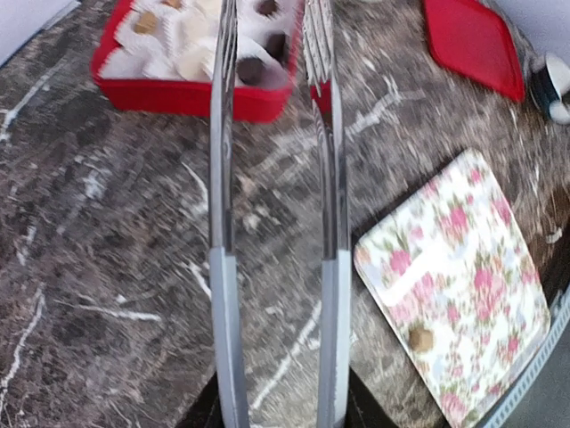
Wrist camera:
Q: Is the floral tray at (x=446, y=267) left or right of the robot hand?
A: Pretty sure it's right.
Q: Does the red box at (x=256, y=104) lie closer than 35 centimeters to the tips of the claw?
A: Yep.
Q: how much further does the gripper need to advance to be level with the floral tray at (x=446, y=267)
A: Roughly 18.4 centimeters.
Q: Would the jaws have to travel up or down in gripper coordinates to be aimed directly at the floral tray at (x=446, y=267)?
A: You'd move down.
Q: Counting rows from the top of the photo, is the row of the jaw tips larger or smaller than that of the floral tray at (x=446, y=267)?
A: The row number is larger for the jaw tips.
